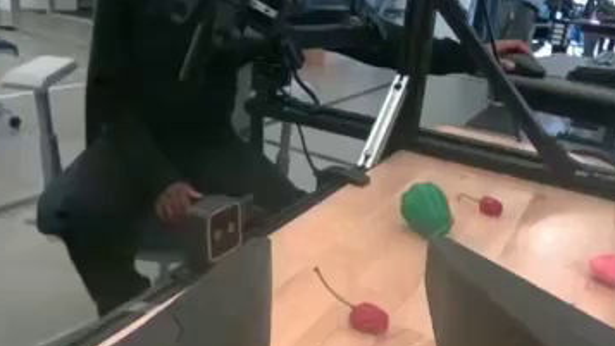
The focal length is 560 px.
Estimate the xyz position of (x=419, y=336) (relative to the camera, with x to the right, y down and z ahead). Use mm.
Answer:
(81, 118, 408)

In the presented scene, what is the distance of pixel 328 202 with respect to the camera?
0.626 metres

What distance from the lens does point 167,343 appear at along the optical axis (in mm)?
66

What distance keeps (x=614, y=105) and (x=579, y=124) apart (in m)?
0.071

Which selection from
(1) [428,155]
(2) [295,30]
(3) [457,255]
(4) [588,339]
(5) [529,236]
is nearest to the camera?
(4) [588,339]

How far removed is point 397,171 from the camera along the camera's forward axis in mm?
738

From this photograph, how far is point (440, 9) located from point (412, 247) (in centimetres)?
36.4

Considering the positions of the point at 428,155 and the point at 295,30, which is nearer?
the point at 428,155

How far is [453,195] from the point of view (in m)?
0.675

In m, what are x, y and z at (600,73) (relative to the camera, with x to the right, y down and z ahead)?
(0.583, -0.199, 1.109)

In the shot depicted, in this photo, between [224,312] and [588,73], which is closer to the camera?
[224,312]

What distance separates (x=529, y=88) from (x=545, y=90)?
29mm

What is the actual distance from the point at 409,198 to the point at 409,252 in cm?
6.2

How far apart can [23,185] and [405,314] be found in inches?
84.26

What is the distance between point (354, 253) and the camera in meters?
0.518

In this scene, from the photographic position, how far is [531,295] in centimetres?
8.0

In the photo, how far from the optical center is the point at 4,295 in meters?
1.533

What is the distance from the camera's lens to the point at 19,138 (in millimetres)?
2721

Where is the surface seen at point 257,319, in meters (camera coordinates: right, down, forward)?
(-0.008, 0.023, 0.088)

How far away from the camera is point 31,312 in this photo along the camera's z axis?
147.2 centimetres

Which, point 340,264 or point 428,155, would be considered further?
point 428,155

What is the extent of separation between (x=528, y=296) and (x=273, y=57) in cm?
82.0

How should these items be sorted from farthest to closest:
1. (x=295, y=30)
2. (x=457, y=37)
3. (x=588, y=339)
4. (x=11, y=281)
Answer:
(x=11, y=281) > (x=295, y=30) > (x=457, y=37) > (x=588, y=339)
